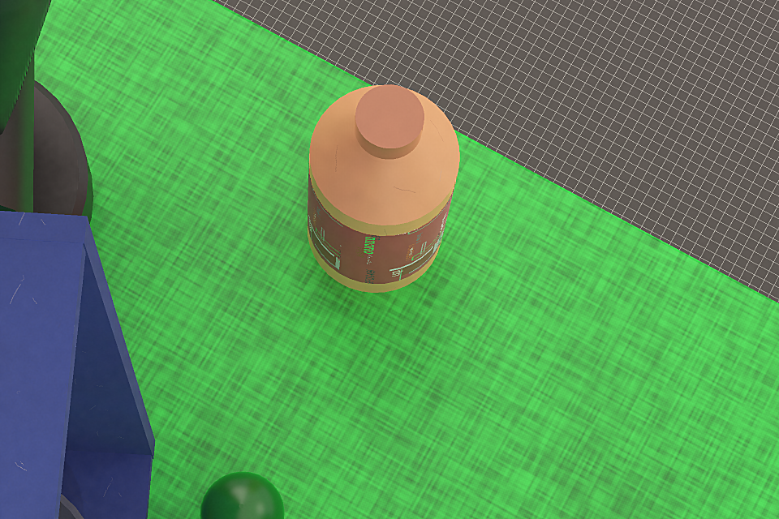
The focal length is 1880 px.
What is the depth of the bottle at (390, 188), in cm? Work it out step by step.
True size ≈ 6.7 cm
Endpoints: (308, 185), (453, 191)
Apparent size = √((453 - 308)² + (191 - 185)²) = 145 px
Depth = focal length × true size / apparent size = 1880 × 6.7 / 145 = 86.9 cm
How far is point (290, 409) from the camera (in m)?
0.923
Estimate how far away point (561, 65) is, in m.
1.659
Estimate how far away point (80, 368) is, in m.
0.752
